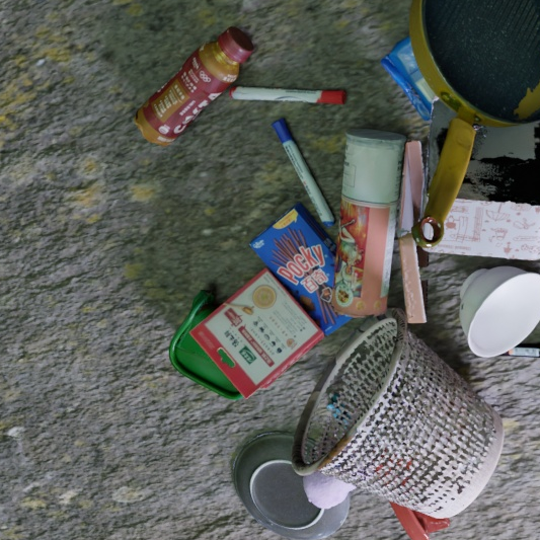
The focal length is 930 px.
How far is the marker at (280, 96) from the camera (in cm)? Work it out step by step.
Edges: (229, 93), (346, 97)
Physical span across the line of sight ≈ 14.0 cm
Span in pixels = √((346 − 229)² + (97 − 93)²) = 117 px
Depth = focal length × physical span / span in pixels = 930 × 14.0 / 117 = 111.3 cm
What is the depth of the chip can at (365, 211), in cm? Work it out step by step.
Edges: (377, 130), (356, 316)
Physical span across the line of sight ≈ 22.1 cm
Span in pixels = √((377 − 356)² + (316 − 130)²) = 187 px
Depth = focal length × physical span / span in pixels = 930 × 22.1 / 187 = 109.9 cm
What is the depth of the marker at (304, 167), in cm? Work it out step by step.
Edges: (277, 120), (331, 227)
Physical span across the line of sight ≈ 14.8 cm
Span in pixels = √((331 − 277)² + (227 − 120)²) = 120 px
Depth = focal length × physical span / span in pixels = 930 × 14.8 / 120 = 114.7 cm
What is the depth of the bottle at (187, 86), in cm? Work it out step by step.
Edges: (142, 135), (247, 34)
Physical span across the line of sight ≈ 17.6 cm
Span in pixels = √((247 − 142)² + (135 − 34)²) = 146 px
Depth = focal length × physical span / span in pixels = 930 × 17.6 / 146 = 112.1 cm
